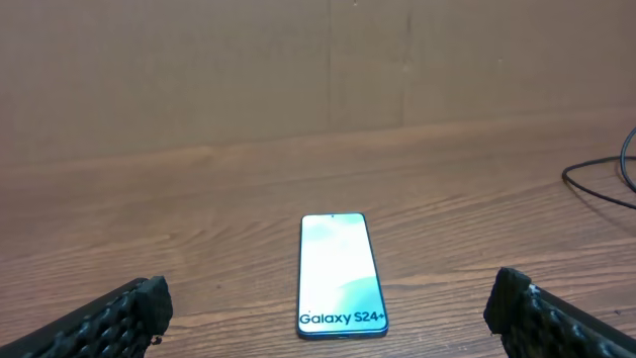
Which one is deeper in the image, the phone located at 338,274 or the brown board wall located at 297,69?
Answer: the brown board wall
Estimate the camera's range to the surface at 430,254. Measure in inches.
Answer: It's 13.6 inches away.
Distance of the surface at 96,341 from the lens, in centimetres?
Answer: Looks like 7.0 centimetres.
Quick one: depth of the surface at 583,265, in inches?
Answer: I'd estimate 12.8 inches.
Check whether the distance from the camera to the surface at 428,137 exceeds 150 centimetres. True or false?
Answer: False.
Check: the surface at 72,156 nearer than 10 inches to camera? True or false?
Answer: False.
